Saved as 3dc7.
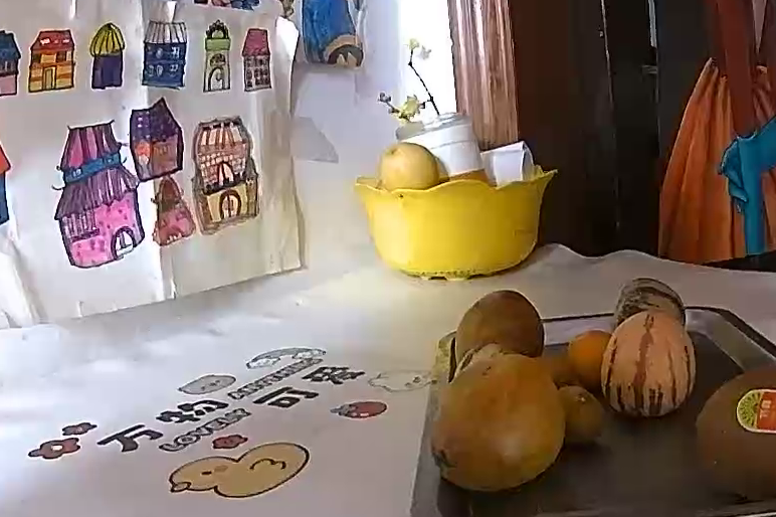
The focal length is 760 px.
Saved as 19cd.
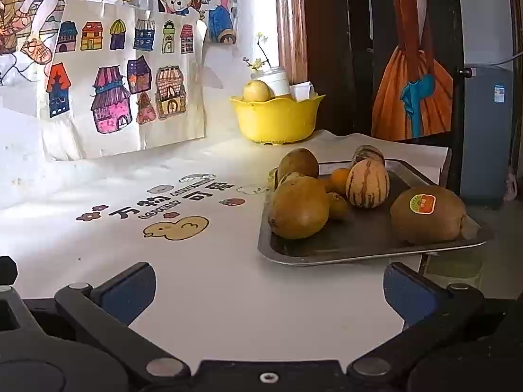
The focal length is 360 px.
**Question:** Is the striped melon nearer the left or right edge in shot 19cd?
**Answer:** right

